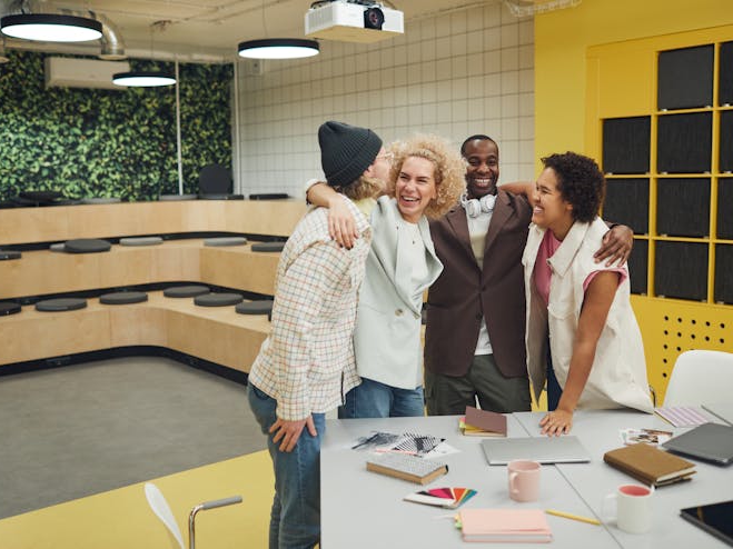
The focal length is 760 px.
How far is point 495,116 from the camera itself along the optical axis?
7.26 metres

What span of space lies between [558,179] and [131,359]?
548 cm

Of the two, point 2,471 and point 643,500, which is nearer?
point 643,500

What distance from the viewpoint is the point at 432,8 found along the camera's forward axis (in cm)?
741

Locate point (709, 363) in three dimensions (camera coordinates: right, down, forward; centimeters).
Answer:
(134, 35, 300)

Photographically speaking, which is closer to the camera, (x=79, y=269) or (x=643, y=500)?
(x=643, y=500)

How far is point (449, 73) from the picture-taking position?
7.68 meters

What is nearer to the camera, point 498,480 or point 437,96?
point 498,480

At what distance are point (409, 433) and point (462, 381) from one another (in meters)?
0.58

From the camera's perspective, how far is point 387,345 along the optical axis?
2465 mm

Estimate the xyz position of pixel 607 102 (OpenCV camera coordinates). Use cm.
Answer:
(175, -125, 555)

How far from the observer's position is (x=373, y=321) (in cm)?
247

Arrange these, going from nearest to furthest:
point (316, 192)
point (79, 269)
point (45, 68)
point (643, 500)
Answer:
point (643, 500) → point (316, 192) → point (79, 269) → point (45, 68)

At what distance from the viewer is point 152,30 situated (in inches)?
345

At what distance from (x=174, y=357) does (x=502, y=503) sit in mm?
5625

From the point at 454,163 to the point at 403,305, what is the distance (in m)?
0.53

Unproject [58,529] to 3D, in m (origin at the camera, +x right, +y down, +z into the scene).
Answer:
(-1.38, 1.15, 3.38)

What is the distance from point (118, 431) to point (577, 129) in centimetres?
394

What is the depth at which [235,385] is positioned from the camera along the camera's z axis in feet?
20.2

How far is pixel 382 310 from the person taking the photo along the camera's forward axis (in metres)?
2.50

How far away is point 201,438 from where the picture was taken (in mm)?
4891

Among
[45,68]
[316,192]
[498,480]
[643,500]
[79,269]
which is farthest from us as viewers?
[45,68]

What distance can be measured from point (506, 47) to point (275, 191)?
419 centimetres
